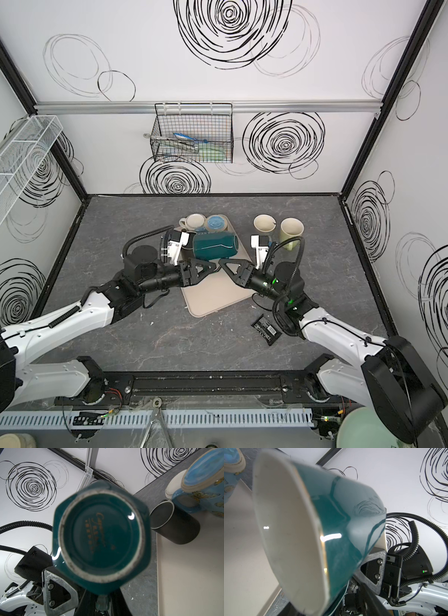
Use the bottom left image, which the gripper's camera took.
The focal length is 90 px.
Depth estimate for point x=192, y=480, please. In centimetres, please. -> That's 20.0 centimetres.
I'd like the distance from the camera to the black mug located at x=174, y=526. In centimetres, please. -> It's about 24.5 centimetres away.
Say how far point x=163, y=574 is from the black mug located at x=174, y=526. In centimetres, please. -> It comes to 13.9 centimetres.
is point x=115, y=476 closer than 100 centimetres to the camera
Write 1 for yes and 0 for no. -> 1
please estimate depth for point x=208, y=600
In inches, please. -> The camera is 7.9 inches from point x=208, y=600.
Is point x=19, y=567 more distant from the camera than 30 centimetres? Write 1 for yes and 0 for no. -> 0
